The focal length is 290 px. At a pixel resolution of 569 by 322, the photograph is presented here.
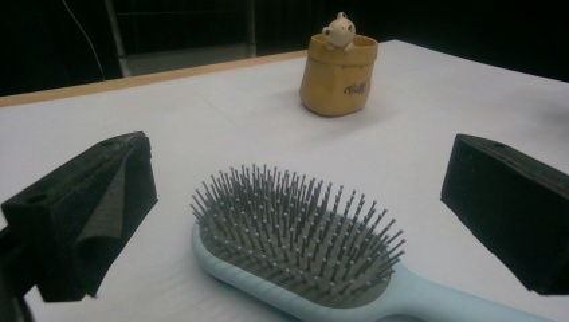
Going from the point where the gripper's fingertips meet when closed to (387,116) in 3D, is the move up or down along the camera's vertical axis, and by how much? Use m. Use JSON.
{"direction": "up", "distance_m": 0.050}

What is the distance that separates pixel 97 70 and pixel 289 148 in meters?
1.570

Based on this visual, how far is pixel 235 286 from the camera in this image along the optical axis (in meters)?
0.147

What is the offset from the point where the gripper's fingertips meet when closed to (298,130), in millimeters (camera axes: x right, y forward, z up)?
(9, 197, 28)

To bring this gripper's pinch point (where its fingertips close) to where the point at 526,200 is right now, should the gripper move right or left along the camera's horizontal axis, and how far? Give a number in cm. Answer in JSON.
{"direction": "right", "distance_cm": 4.9}

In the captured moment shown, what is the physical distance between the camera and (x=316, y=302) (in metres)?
0.134

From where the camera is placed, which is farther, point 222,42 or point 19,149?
point 222,42

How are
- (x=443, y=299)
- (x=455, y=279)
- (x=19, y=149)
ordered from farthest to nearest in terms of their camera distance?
(x=19, y=149) > (x=455, y=279) > (x=443, y=299)

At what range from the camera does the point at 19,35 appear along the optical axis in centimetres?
118.7

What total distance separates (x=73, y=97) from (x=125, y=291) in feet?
0.968

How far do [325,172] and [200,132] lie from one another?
132mm

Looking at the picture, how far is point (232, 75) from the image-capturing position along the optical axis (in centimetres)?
44.0

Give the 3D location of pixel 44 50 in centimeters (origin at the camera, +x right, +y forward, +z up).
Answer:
(-101.7, 122.5, 47.2)

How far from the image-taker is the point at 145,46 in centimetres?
161.5

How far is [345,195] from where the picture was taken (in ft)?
0.733

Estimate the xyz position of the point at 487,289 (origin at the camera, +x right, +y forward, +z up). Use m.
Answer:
(0.114, 0.163, -0.072)

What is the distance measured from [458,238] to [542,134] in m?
0.235

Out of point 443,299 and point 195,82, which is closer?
point 443,299

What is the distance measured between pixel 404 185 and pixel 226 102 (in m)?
0.225

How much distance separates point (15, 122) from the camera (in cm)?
28.6

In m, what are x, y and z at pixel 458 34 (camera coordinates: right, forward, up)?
(0.433, 0.723, 0.319)

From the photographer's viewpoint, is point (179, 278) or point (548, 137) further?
point (548, 137)

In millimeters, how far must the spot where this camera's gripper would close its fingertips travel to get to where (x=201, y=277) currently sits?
100

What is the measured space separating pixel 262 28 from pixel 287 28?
0.728 feet

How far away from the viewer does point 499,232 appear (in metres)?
0.072

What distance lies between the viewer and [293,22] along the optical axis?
2060 millimetres

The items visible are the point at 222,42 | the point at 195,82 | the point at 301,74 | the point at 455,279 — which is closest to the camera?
the point at 455,279
